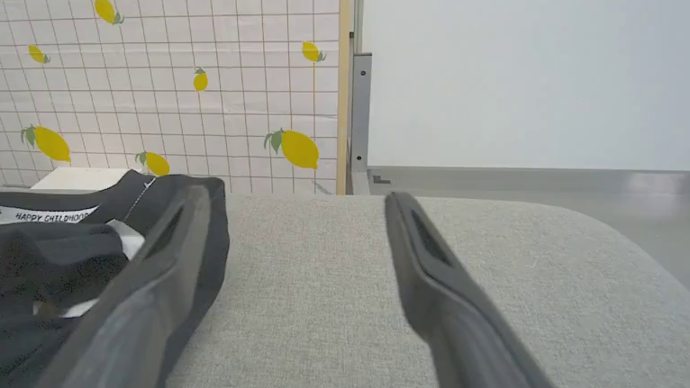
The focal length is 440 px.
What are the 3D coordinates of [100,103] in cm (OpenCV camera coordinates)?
(-51.6, -18.9, 86.9)

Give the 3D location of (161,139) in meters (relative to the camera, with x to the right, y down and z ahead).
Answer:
(-0.393, -0.117, 0.908)

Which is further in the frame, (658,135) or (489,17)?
(658,135)

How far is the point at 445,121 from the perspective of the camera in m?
1.058

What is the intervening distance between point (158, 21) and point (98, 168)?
14.91 inches

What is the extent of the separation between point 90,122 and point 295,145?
453 mm

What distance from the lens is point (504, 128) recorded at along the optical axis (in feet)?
3.494

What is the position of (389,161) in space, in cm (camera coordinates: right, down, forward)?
(10.5, -7.9, 110.6)

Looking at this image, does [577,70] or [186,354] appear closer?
[186,354]

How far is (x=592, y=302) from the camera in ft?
1.174

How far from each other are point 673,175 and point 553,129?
30.9 cm

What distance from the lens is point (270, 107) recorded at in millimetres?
869

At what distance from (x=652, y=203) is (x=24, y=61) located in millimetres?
1426

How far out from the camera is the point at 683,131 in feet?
3.502

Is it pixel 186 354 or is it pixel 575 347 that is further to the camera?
pixel 575 347

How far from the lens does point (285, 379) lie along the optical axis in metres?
0.270

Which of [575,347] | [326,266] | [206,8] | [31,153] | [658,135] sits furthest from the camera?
[658,135]

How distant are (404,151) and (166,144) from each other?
55.3cm

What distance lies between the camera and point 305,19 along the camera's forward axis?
0.785 m

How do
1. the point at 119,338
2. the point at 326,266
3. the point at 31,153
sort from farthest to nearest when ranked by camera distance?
the point at 31,153
the point at 326,266
the point at 119,338

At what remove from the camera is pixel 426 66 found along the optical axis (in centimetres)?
99.2

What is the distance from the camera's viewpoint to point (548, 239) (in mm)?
429

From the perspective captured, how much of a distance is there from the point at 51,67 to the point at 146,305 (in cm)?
98.8
